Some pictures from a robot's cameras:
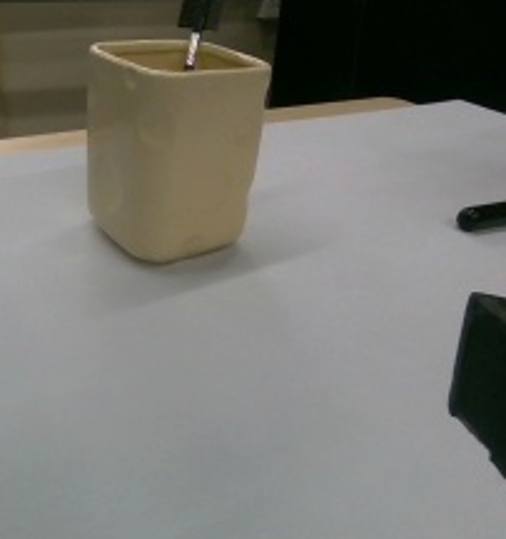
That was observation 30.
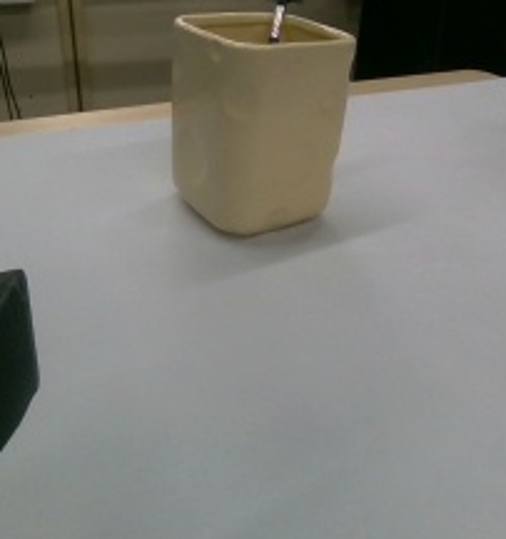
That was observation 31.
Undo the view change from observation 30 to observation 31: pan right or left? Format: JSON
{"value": "right"}

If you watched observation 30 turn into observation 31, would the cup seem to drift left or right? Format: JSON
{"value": "right"}

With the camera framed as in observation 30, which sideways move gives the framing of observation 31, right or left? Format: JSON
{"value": "left"}

